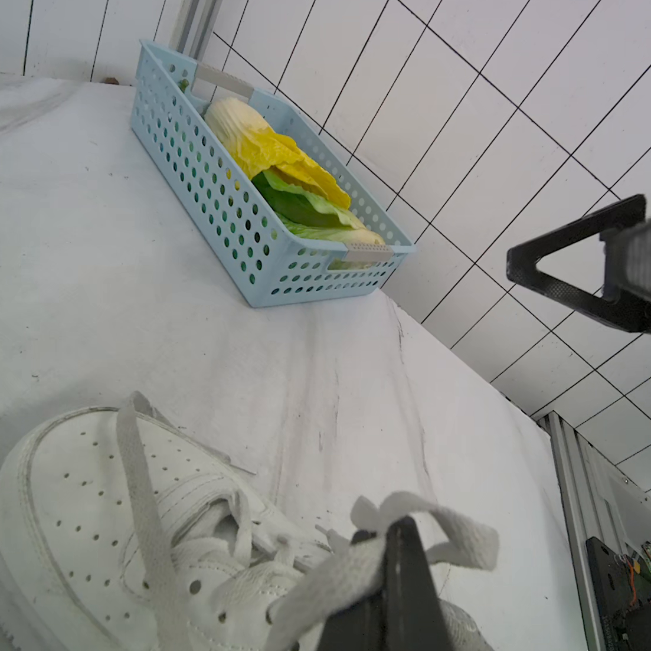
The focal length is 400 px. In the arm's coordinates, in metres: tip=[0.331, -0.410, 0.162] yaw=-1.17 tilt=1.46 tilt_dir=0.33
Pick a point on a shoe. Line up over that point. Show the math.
Shoe: pixel (108, 495)
Spot straight below the gripper: (242, 646)
Error right in the picture ≈ -0.058 m
Error up in the picture ≈ 0.041 m
Picture right, in the arm's axes = (cos(yaw), sin(yaw)) = (cos(-1.17), sin(-1.17)) = (0.390, -0.921)
Picture up, in the arm's axes = (-sin(yaw), cos(yaw)) = (0.921, 0.390)
Move = error right * picture right + error up * picture up = -0.058 * (0.390, -0.921) + 0.041 * (0.921, 0.390) = (0.015, 0.069) m
Goal = tip + move = (0.331, -0.410) + (0.015, 0.069) = (0.346, -0.341) m
Distance to move = sqrt(0.015^2 + 0.069^2) = 0.071 m
Lined up already (within 0.02 m)? 0.071 >= 0.02, so no
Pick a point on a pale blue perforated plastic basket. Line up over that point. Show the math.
Pale blue perforated plastic basket: pixel (285, 268)
Spot straight below the gripper: (242, 646)
Error right in the picture ≈ -0.021 m (measured parallel to the ground, though from here the point appears right of the landing spot)
Error up in the picture ≈ 0.241 m
Picture right, in the arm's axes = (cos(yaw), sin(yaw)) = (cos(-1.17), sin(-1.17)) = (0.390, -0.921)
Picture up, in the arm's axes = (-sin(yaw), cos(yaw)) = (0.921, 0.390)
Move = error right * picture right + error up * picture up = -0.021 * (0.390, -0.921) + 0.241 * (0.921, 0.390) = (0.214, 0.113) m
Goal = tip + move = (0.331, -0.410) + (0.214, 0.113) = (0.545, -0.297) m
Distance to move = sqrt(0.214^2 + 0.113^2) = 0.242 m
Lined up already (within 0.02 m)? 0.242 >= 0.02, so no
